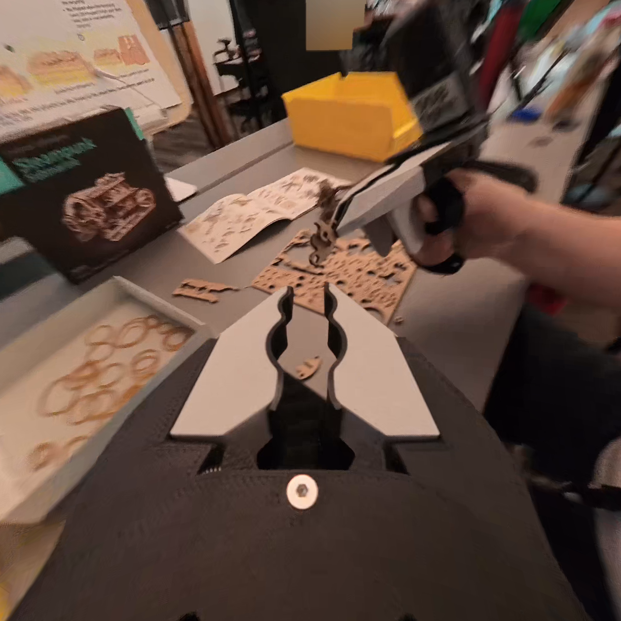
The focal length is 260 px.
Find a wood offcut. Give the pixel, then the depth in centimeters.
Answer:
[201, 289], 34.7 centimeters

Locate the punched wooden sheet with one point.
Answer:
(339, 278)

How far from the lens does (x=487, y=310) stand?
28.2 centimetres

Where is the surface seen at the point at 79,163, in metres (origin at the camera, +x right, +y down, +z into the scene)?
(-0.289, -0.184, 0.326)

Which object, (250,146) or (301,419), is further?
(250,146)

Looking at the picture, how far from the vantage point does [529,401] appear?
338 mm

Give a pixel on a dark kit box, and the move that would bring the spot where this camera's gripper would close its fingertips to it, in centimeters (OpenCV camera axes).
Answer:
(84, 195), offset (-29.7, -13.7, 19.0)

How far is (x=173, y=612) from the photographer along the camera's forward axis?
0.038 m

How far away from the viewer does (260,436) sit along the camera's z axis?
71mm

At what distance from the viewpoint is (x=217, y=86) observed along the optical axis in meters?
4.146

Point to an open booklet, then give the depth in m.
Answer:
[255, 208], 0.443 m

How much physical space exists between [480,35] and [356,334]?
1.448 m

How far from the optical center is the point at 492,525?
4.9 centimetres

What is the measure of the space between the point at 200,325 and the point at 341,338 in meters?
0.208

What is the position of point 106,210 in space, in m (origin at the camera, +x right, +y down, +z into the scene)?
(-0.290, -0.142, 0.369)

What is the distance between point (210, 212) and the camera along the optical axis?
0.454m

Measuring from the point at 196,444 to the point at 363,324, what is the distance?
6.7cm

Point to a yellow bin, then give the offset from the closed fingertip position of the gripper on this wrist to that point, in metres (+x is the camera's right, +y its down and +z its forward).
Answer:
(349, 114), offset (0.079, -0.379, 0.369)

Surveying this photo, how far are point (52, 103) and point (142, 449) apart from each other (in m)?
0.529

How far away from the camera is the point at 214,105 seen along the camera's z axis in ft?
8.421

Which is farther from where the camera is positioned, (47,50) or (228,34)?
(228,34)
